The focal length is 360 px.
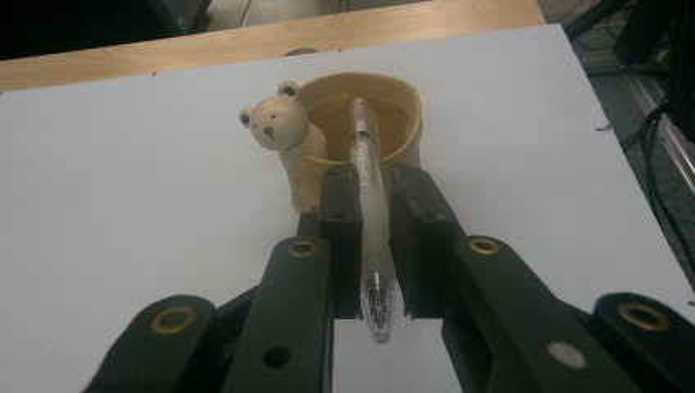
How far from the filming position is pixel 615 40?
3.863ft

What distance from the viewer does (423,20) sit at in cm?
37.8

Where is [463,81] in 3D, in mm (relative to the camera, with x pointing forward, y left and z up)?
(296, -98, 97)

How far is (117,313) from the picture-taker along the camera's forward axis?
0.230 metres

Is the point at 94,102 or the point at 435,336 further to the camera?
the point at 94,102

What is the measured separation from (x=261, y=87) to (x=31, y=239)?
224 millimetres

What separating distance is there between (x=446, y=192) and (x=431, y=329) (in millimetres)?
91

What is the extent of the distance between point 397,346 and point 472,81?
0.717ft

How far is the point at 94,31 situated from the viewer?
1.200m

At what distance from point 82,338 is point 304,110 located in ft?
0.674

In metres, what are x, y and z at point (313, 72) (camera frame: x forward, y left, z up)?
(0.331, 0.030, 0.116)

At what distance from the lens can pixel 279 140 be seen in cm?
16.2

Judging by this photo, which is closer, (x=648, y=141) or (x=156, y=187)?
(x=156, y=187)

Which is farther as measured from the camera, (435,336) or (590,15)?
(590,15)

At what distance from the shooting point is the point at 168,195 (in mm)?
280

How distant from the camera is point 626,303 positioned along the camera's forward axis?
62mm

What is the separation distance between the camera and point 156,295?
23.3 cm

